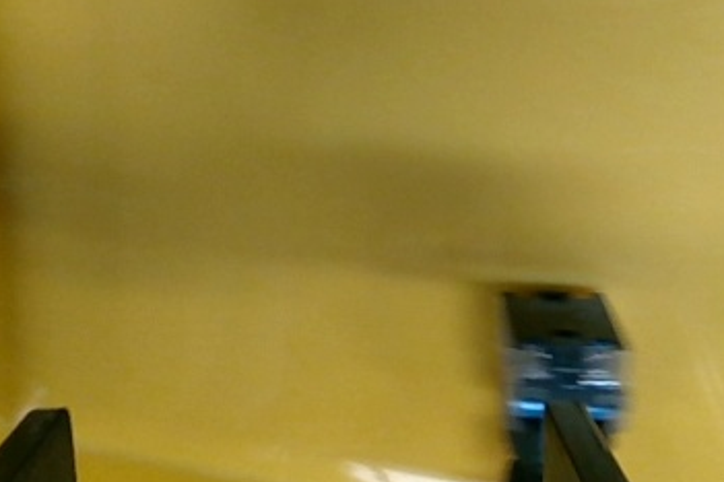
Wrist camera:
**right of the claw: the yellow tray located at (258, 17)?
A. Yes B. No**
B.

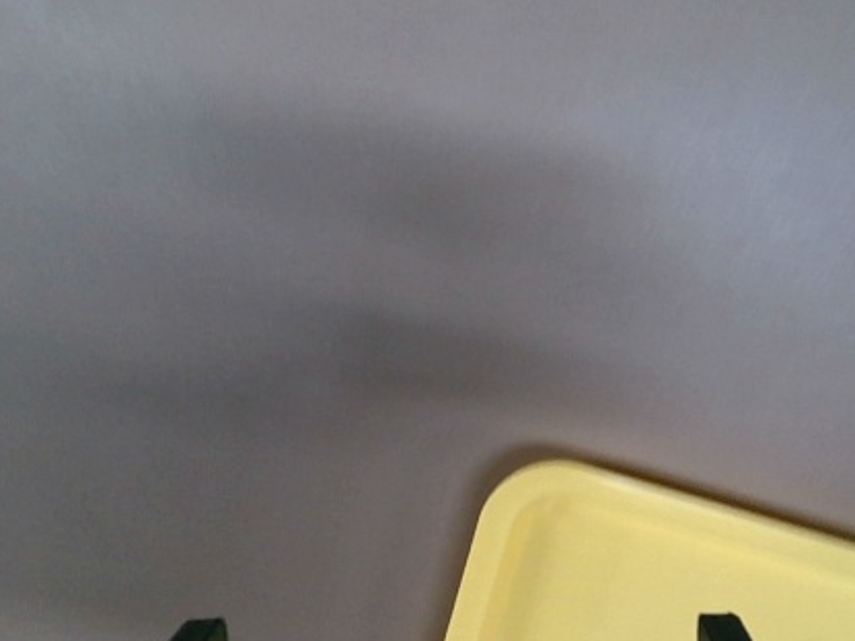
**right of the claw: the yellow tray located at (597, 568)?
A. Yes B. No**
A.

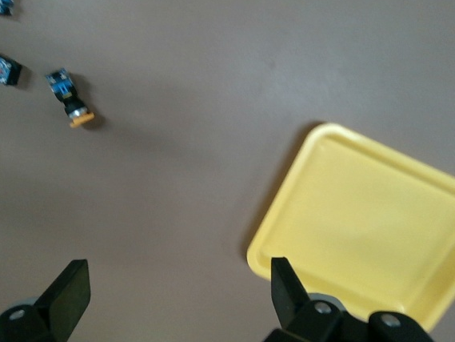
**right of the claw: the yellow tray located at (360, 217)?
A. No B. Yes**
B.

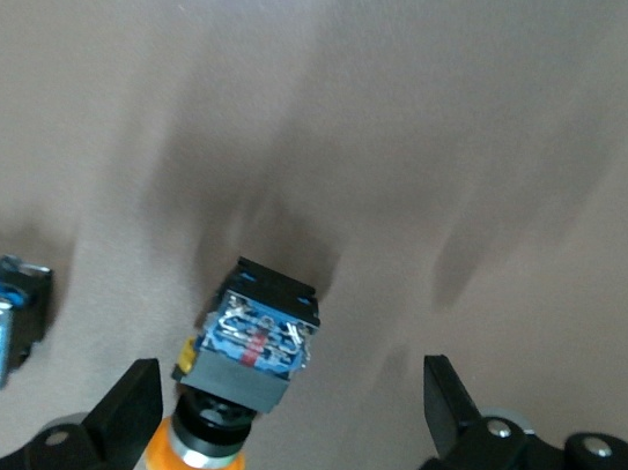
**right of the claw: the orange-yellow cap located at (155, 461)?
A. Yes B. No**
B.

